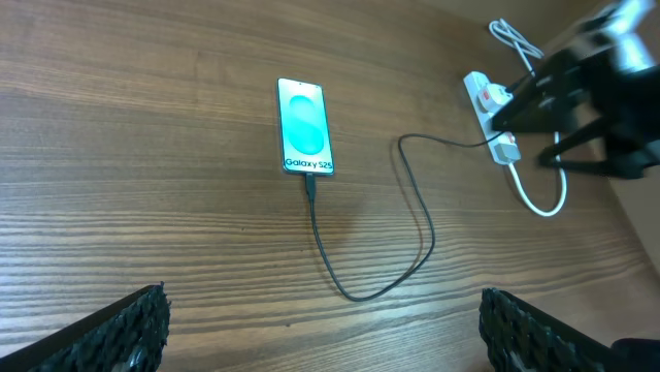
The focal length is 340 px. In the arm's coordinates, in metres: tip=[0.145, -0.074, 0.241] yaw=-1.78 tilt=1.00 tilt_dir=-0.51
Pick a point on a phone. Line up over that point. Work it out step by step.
Phone: at (303, 120)
Where the gripper would land: (206, 341)
Offset right in the picture ≈ 0.078 m
Offset up in the picture ≈ 0.274 m
Picture right, in the arm's axes = (cos(yaw), sin(yaw)) = (cos(-1.78), sin(-1.78)) = (-0.208, -0.978)
Picture up, in the arm's axes = (-sin(yaw), cos(yaw)) = (0.978, -0.208)
Move = offset right · picture right + offset up · picture up = 0.078 · (-0.208, -0.978) + 0.274 · (0.978, -0.208) = (0.252, -0.133) m
Goal = tip + move = (0.145, -0.074) + (0.252, -0.133) = (0.397, -0.207) m
Length of the move = √(0.252² + (-0.133)²) = 0.285 m
Lined up before the move (within 0.02 m)? 0.285 ≥ 0.02, so no
